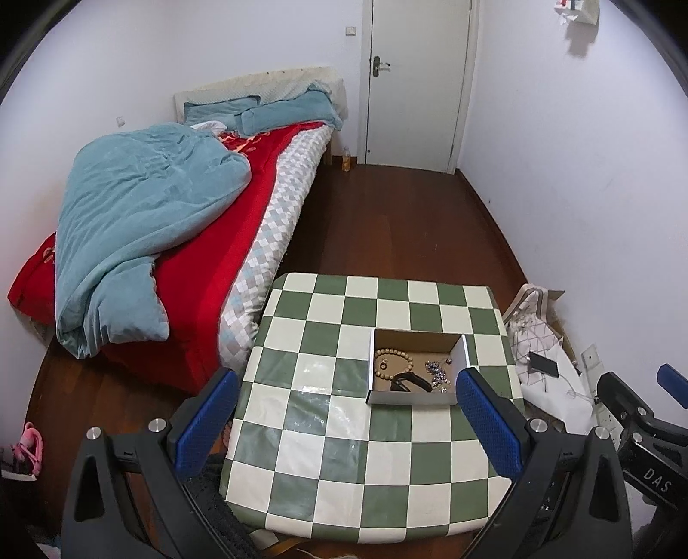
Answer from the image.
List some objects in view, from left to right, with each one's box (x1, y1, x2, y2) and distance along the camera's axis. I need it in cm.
1. bed: [9, 68, 346, 393], 55.1 cm
2. blue pillow: [184, 96, 260, 131], 164.2 cm
3. white bag: [190, 120, 227, 137], 149.6 cm
4. blue pillow: [236, 90, 342, 138], 159.3 cm
5. plastic bottle: [342, 147, 351, 172], 209.6 cm
6. cardboard box: [366, 329, 469, 405], 50.5 cm
7. black hair clip: [390, 372, 433, 392], 43.8 cm

